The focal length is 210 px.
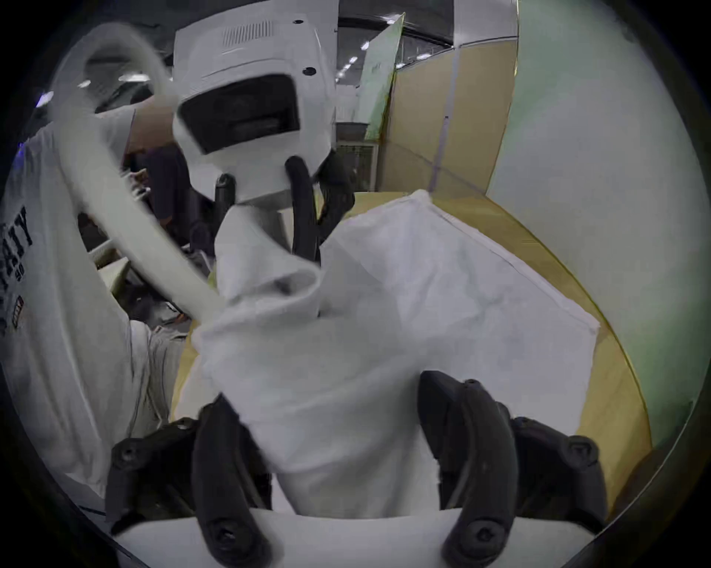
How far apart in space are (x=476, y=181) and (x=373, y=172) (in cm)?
145.1

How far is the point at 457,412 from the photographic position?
70mm

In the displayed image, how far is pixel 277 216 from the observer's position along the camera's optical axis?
10.3cm

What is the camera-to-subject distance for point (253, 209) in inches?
3.59

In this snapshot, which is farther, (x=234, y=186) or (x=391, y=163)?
(x=391, y=163)

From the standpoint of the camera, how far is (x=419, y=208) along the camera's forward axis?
46.1 cm

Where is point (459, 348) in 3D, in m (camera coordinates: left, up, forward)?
(-0.121, -0.074, 0.220)

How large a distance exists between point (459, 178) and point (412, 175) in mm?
517

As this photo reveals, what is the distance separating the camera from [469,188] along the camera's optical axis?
0.71m

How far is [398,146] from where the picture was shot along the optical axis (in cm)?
134.1

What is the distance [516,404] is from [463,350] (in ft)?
0.31

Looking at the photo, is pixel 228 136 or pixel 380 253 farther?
pixel 380 253

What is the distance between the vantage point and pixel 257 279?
7.3 centimetres

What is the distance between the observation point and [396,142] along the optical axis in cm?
136.2

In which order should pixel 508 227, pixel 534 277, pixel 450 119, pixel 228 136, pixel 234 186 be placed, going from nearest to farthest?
pixel 228 136 < pixel 234 186 < pixel 534 277 < pixel 508 227 < pixel 450 119

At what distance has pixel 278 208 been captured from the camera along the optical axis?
0.344 ft

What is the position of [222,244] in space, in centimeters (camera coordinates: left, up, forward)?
(5.5, 1.6, 7.4)

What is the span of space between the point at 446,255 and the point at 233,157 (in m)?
0.34

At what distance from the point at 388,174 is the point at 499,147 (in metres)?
1.24

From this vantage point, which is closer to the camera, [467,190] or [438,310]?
[438,310]

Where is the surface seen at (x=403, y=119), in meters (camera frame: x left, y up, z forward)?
(-0.341, 1.174, 1.175)

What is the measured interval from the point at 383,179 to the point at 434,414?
78.13 inches

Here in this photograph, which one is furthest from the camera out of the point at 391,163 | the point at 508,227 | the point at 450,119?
the point at 391,163
